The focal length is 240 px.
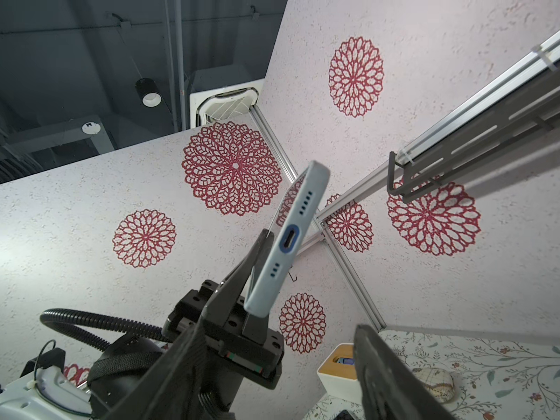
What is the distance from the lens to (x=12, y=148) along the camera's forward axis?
2.038m

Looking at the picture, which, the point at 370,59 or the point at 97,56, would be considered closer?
the point at 370,59

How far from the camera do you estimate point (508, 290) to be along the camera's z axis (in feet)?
1.615

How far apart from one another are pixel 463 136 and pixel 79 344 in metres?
0.955

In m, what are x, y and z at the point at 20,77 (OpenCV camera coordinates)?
(-2.288, -1.094, 2.048)

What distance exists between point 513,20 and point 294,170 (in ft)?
2.224

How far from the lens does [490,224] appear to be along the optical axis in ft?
1.557

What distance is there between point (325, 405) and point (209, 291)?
60.0 centimetres

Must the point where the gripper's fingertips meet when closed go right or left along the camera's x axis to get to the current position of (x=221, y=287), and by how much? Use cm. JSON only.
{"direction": "left", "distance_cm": 4.9}

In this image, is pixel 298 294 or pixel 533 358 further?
pixel 298 294

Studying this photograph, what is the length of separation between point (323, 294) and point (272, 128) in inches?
25.22

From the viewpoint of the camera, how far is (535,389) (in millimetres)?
378

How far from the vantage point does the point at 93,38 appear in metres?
2.145

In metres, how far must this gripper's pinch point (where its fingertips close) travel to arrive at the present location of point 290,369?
0.760

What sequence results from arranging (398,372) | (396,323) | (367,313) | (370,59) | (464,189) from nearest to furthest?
1. (398,372)
2. (464,189)
3. (370,59)
4. (396,323)
5. (367,313)

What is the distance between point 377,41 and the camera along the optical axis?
1.673 ft

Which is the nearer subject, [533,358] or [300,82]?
[533,358]

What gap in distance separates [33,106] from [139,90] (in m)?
1.181

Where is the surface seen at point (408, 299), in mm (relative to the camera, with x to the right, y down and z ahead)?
(391, 256, 721)

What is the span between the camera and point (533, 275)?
1.474ft

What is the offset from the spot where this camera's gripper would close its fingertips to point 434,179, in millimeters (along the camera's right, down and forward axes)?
(290, -103, 341)

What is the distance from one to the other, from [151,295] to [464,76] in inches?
34.38

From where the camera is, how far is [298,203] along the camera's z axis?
0.106 metres

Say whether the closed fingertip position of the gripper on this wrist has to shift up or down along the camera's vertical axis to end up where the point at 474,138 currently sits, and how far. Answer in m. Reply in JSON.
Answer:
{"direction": "up", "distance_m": 0.163}

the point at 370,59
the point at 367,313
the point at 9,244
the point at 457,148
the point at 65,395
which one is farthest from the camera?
the point at 367,313

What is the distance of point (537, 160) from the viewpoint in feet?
1.269

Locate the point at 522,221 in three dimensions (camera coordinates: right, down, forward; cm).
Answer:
(44.8, 2.0, 43.2)
